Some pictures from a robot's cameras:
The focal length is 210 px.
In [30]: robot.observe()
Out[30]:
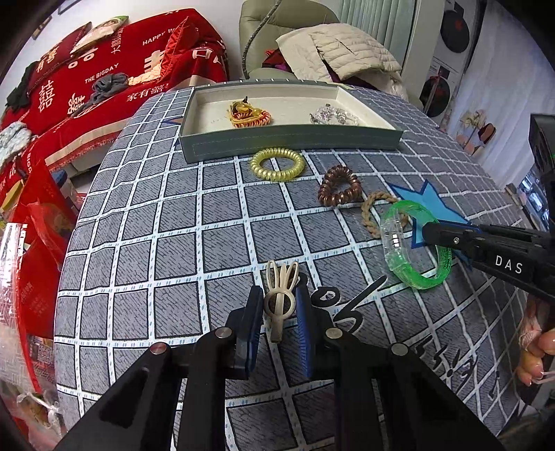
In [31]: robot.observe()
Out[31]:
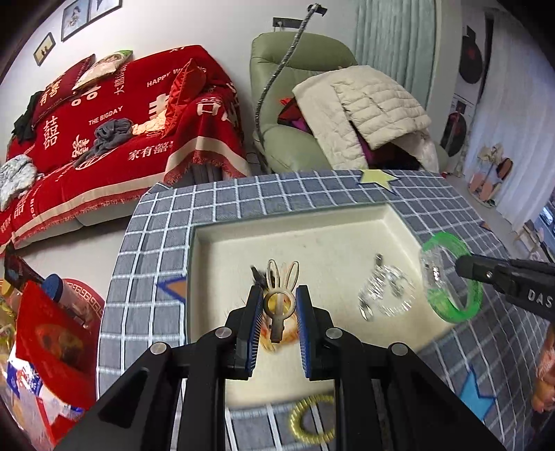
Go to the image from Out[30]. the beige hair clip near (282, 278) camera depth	5.2 inches
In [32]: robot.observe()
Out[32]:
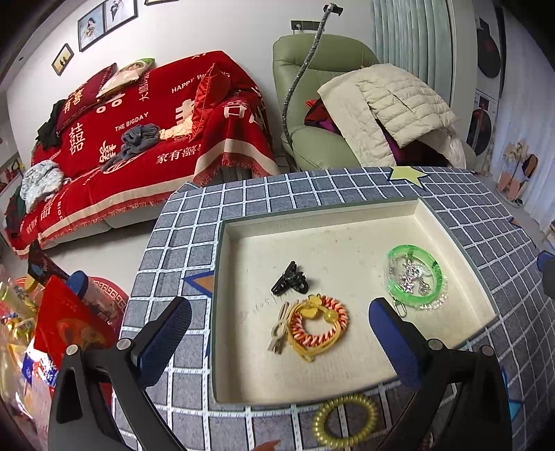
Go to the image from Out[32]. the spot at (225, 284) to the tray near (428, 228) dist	11.4 inches
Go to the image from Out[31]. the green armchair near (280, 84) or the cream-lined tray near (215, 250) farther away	The green armchair
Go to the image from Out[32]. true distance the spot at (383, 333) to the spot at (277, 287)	5.5 inches
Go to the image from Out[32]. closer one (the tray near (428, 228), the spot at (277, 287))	The spot at (277, 287)
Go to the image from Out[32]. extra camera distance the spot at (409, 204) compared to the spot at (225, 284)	2.3 inches
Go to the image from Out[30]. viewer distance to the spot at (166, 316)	4.8 inches
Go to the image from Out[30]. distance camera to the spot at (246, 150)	8.7 inches
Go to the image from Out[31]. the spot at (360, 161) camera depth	23.4 inches
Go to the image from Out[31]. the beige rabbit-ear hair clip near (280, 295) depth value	4.9 inches
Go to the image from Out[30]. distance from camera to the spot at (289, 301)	4.9 inches
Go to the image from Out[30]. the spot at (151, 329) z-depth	4.6 inches
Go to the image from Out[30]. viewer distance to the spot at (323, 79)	24.2 inches
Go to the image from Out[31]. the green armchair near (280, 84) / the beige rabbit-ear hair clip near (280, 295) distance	46.4 inches
